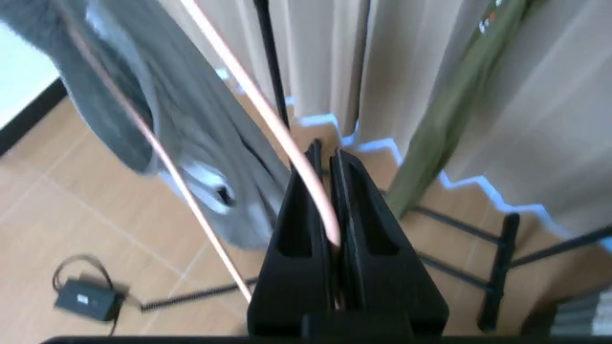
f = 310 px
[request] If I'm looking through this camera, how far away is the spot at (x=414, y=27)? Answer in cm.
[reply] 68.7 centimeters
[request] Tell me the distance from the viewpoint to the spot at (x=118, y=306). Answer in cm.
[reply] 104.1 centimeters
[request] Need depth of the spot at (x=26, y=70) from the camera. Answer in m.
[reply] 1.391 meters
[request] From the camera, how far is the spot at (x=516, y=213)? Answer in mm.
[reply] 1017 millimeters
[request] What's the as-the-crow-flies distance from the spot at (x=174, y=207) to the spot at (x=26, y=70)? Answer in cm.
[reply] 98.5 centimeters
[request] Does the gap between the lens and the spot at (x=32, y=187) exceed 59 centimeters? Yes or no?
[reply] Yes
